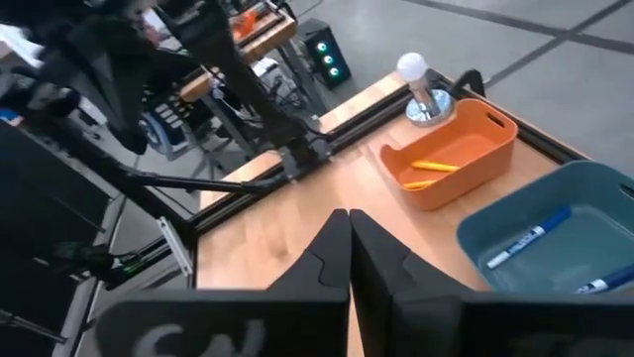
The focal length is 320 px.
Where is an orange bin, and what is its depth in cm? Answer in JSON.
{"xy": [428, 172], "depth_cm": 61.2}
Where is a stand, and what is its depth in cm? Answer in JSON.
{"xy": [418, 81], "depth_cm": 65.7}
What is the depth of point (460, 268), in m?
0.467
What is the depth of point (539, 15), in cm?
223.9
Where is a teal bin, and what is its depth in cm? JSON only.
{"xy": [543, 266], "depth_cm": 41.5}
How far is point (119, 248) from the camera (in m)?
2.835
